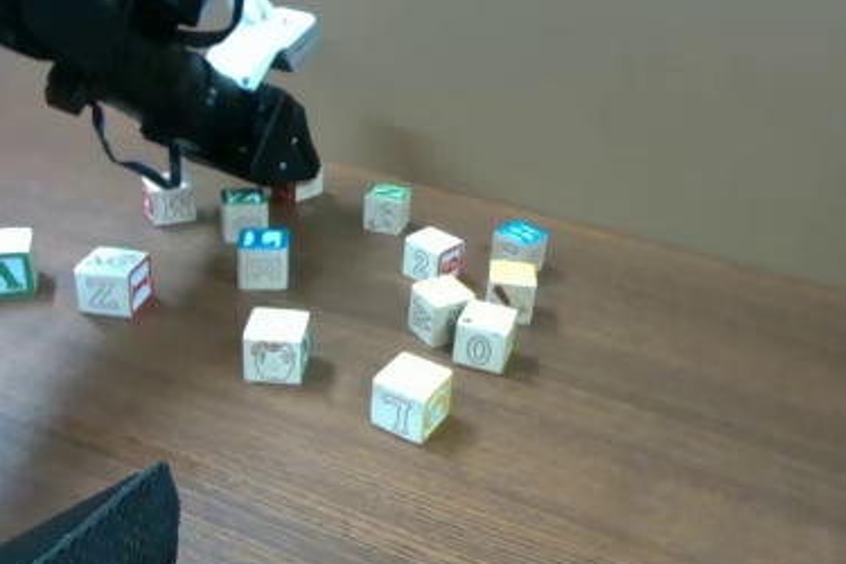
Suppose a toss meant for the cream oval-marked cube at <407, 404> hit the small wooden cube at <1, 247> instead. Did it go wide to the left or right of the target, as seen by the camera?
A: right B: left
B

Numbering them 1 and 2 from the right in this photo, which gets number 1, the small wooden cube at <1, 247> or the cream oval-marked cube at <407, 404>?
A: the small wooden cube B: the cream oval-marked cube
B

